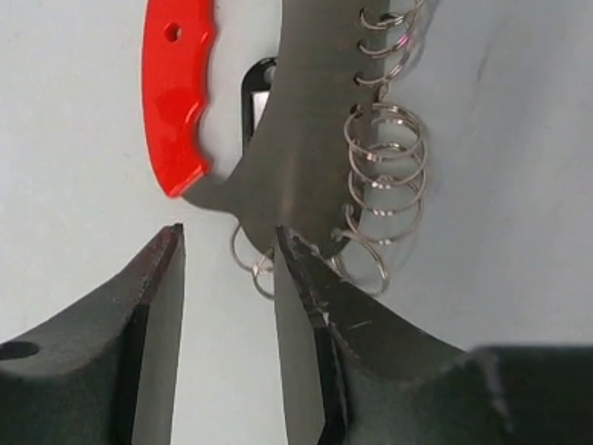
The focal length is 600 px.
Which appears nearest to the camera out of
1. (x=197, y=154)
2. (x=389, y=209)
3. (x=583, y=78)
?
(x=583, y=78)

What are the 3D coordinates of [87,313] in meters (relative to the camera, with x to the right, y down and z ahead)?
(-0.032, 0.014, 0.089)

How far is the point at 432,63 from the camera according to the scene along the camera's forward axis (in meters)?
0.181

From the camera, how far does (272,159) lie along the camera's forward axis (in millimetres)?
201

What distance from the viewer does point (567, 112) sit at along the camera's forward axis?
0.553 ft

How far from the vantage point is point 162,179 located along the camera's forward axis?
0.714 ft

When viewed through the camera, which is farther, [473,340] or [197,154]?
[197,154]

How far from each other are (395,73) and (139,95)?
9.8 centimetres

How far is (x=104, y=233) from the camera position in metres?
0.234

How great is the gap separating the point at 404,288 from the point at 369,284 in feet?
0.036

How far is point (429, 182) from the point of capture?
184 mm

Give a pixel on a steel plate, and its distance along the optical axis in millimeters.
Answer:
[302,32], 194 millimeters

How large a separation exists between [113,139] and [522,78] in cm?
14.7

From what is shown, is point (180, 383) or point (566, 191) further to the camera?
point (180, 383)

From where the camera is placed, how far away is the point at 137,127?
224 mm

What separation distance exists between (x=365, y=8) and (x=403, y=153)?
4.7 cm

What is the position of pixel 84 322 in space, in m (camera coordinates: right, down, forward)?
(-0.031, 0.015, 0.085)

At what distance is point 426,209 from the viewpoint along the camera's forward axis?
18.5 cm
